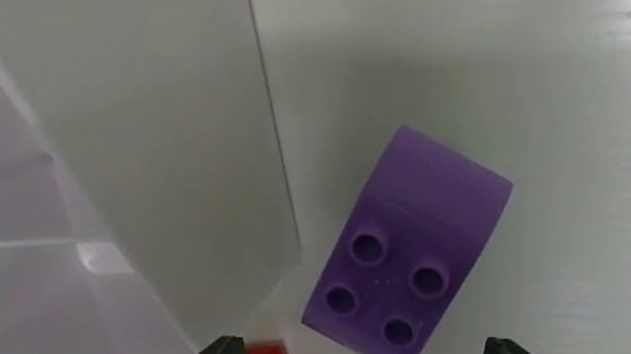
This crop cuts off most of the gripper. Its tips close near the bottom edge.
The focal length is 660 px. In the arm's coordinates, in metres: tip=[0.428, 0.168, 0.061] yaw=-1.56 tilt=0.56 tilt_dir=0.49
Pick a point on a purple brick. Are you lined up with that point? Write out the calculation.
Purple brick: at (427, 210)
Where the gripper would land: (381, 316)
Offset right in the image ≈ 0.010 m
Offset up in the image ≈ 0.027 m
Image right, in the arm's axes = (cos(yaw), sin(yaw)) = (cos(-1.56), sin(-1.56)) = (0.011, -1.000)
Image up, in the arm's axes = (-sin(yaw), cos(yaw)) = (1.000, 0.011)
Move = offset right * image right + offset up * image up = 0.010 * (0.011, -1.000) + 0.027 * (1.000, 0.011) = (0.027, -0.010) m
New position = tip + move = (0.428, 0.168) + (0.027, -0.010) = (0.455, 0.158) m
Distance to move = sqrt(0.027^2 + (-0.010)^2) = 0.029 m
Lined up (within 0.02 m)? 0.029 >= 0.02, so no
